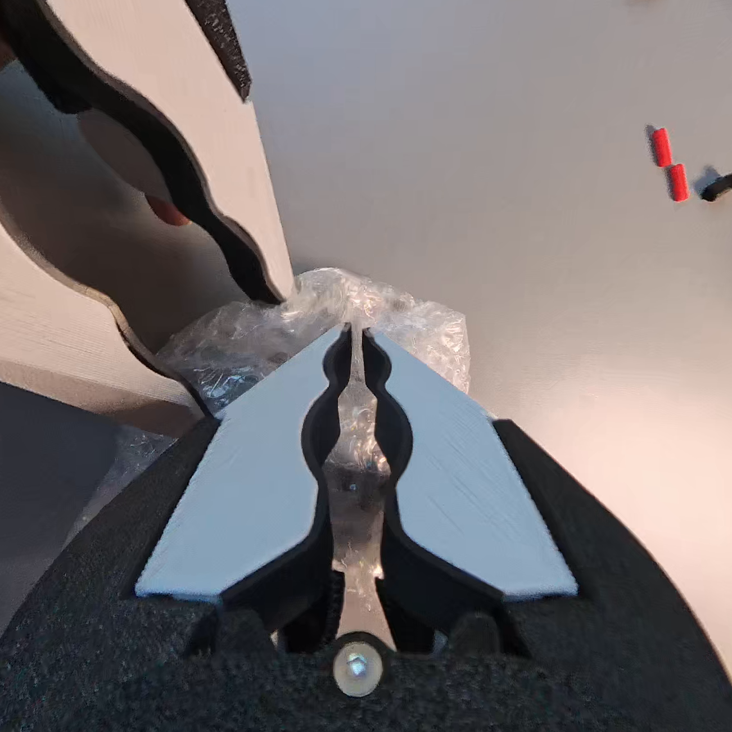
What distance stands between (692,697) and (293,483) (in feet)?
0.20

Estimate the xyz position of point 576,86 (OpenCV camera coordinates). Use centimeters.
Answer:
(8.9, -11.8, 19.5)

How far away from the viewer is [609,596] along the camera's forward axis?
0.06m

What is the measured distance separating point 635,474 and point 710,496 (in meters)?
0.05

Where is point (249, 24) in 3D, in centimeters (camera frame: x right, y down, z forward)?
(-4.0, -11.9, 16.1)

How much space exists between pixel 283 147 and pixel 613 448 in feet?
0.63

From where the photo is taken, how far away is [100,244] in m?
0.15

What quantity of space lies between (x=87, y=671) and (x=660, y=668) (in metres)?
0.07

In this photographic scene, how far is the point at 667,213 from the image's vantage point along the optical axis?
0.689 ft

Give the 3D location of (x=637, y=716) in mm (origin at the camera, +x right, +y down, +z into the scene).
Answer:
(31, 40, 50)

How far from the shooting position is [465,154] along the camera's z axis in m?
0.18

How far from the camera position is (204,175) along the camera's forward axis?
0.10 m

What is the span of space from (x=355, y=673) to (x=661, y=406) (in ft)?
0.71

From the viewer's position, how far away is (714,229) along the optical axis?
21.7cm

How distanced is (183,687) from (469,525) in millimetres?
45

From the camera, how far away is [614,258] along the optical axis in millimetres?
204

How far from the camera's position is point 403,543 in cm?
7.0

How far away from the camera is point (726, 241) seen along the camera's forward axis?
219mm
